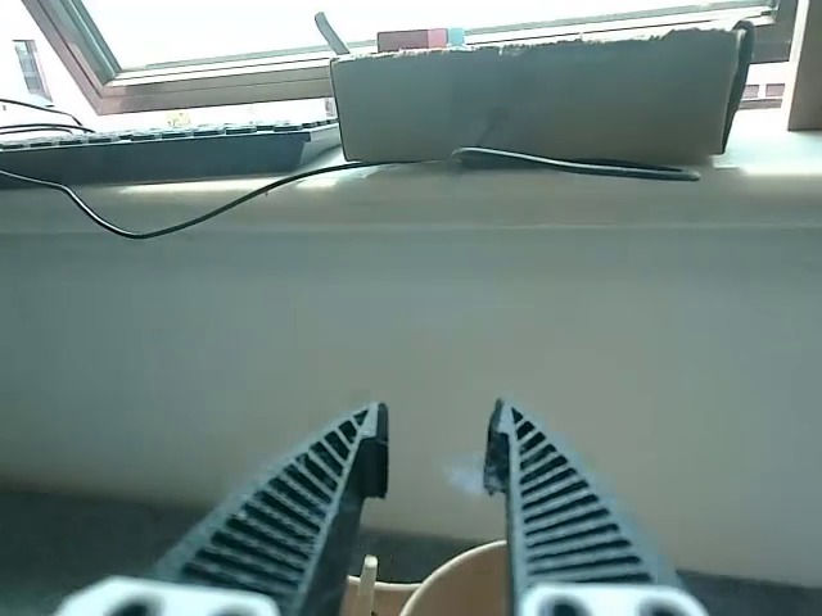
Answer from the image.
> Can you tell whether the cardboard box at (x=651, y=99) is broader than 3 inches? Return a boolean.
false
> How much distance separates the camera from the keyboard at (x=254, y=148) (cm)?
Depth: 31.0 centimetres.
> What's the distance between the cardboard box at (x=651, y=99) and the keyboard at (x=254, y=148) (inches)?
It comes to 7.8 inches.
